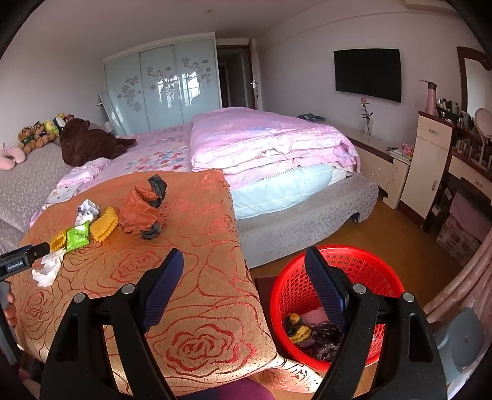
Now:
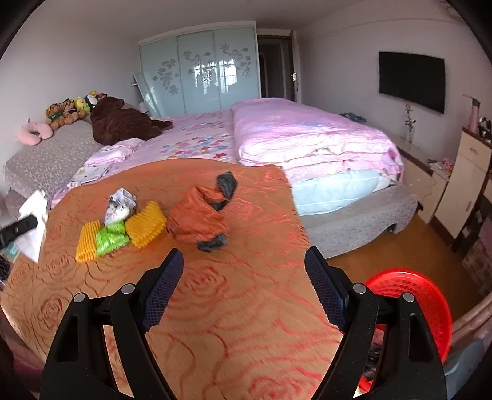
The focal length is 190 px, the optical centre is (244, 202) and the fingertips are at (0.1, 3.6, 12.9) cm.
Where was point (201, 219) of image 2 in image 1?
[140, 213]
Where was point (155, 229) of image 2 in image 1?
[110, 225]
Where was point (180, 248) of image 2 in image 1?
[130, 239]
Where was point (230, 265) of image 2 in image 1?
[165, 248]
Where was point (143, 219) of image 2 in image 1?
[102, 221]
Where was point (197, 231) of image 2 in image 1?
[139, 223]
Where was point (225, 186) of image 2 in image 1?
[156, 186]
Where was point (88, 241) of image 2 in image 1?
[62, 242]
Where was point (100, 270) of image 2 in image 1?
[72, 264]
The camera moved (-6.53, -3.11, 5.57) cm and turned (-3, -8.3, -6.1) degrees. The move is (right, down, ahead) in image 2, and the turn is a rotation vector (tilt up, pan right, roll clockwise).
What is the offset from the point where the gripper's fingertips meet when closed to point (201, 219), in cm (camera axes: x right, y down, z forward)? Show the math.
Same point in image 1: (140, 213)
Lens distortion: too large to triangulate
Depth by eye ≈ 21.1 cm
Right of the camera = (x - centre x) * depth / focal length = (201 - 244) * 21.1 / 190 = -4.8 cm
Down from the camera = (y - centre y) * depth / focal length = (219 - 202) * 21.1 / 190 = 1.9 cm
From the fingertips = (right, down, depth) - fingertips = (-4.8, 1.9, 21.1) - (0.1, 3.6, 12.9) = (-4.9, -1.7, 8.2) cm
Would the fingertips close on that exact spot? no
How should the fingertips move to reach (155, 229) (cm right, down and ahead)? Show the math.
Same point in image 1: (110, 225)
Lens distortion: large, but it mostly cancels out here
With the camera's turn undone = (110, 225) rotated by (3, 8.3, 6.1) degrees = (147, 202)
Parallax in y = 202 - 229 = -27 px
Pixels from centre = 202 - 202 = 0 px
Depth = (focal length * move down - pixels from centre * move ahead) / parallax = (190 * (-3.11) - 0 * 5.57) / (-27) = (-590.9 - 0) / (-27) = -590.9 / (-27) = 21.9 cm
Right of the camera ≈ -11.1 cm
Down from the camera ≈ 3.4 cm
From the fingertips = (right, down, depth) - fingertips = (-11.1, 3.4, 21.9) - (0.1, 3.6, 12.9) = (-11.2, -0.2, 9.0) cm
Would the fingertips close on that exact spot? no
